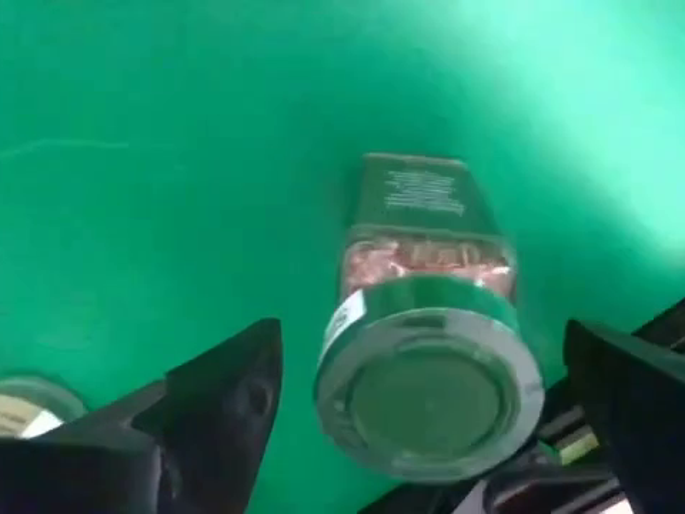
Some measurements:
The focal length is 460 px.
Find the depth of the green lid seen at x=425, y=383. 3.3 inches
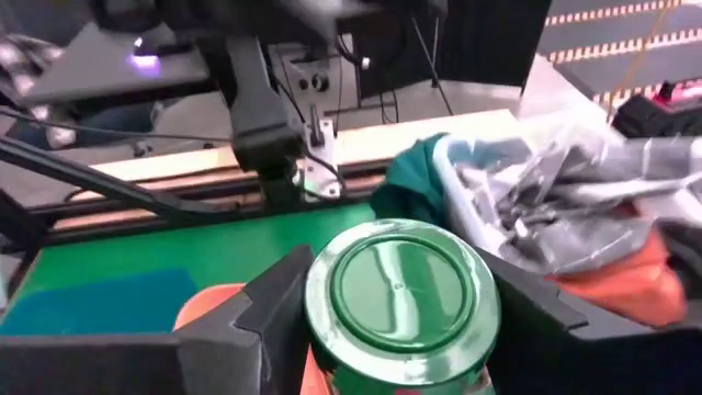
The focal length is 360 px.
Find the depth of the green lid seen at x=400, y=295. 3.4 inches
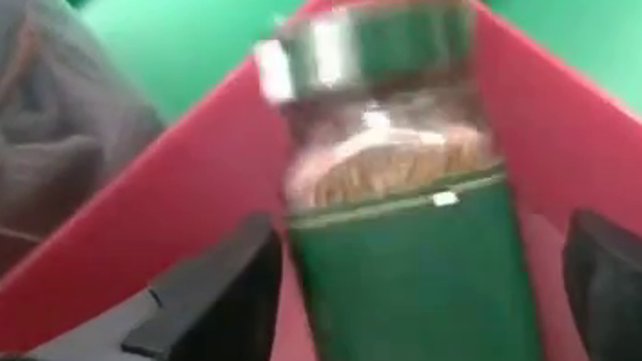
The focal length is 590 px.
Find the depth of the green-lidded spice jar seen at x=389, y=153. 3.8 inches
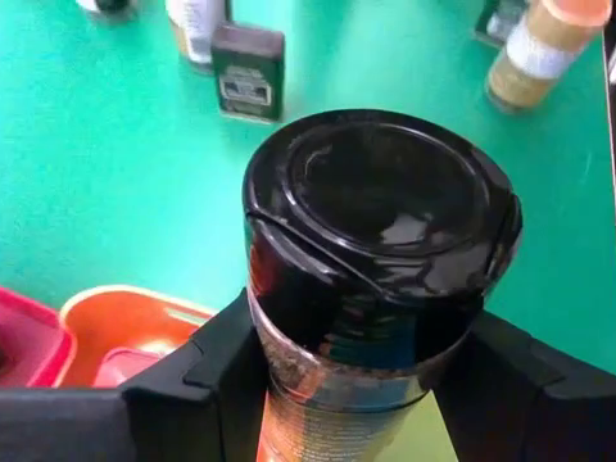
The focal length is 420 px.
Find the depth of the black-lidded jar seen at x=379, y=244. 2.4 inches
